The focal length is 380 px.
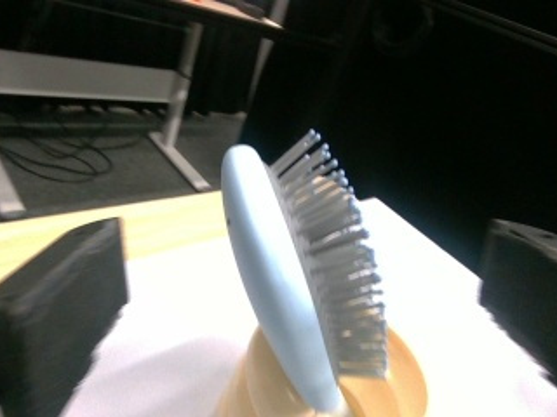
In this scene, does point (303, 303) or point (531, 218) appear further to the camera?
point (531, 218)

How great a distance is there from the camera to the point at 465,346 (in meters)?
0.390

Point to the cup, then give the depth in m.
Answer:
(406,386), 0.195 m

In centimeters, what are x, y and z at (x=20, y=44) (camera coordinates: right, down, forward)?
(-96.0, -61.1, 137.2)

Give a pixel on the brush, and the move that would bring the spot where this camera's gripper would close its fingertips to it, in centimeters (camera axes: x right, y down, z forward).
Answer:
[284,287], offset (-0.5, 1.3, -1.6)

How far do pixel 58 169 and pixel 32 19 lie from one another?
54.7 cm

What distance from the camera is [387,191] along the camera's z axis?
4.826 ft

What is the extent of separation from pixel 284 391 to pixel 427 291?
332 mm

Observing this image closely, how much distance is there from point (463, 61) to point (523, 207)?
19.54 inches

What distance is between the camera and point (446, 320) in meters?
0.415

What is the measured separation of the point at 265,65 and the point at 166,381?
4.725 ft

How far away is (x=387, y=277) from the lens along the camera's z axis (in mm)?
442

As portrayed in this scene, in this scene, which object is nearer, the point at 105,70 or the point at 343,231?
the point at 343,231

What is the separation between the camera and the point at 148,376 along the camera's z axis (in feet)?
0.803

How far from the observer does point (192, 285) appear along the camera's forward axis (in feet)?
1.054

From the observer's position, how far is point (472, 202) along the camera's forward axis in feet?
4.115

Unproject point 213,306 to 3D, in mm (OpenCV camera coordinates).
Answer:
(-54, 81, 311)

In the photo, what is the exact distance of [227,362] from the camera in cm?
27.5

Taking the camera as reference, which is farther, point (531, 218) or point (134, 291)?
point (531, 218)
